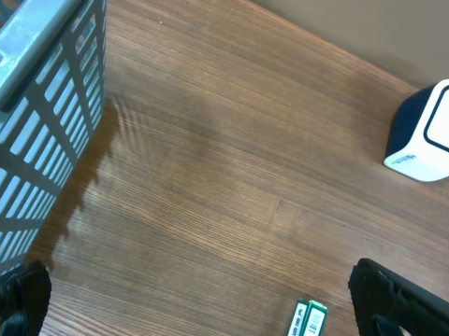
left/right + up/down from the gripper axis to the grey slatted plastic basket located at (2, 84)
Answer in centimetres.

Shift 6.9 cm left and 5.3 cm up.

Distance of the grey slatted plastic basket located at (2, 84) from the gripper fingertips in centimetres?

The gap is 9.4 cm.

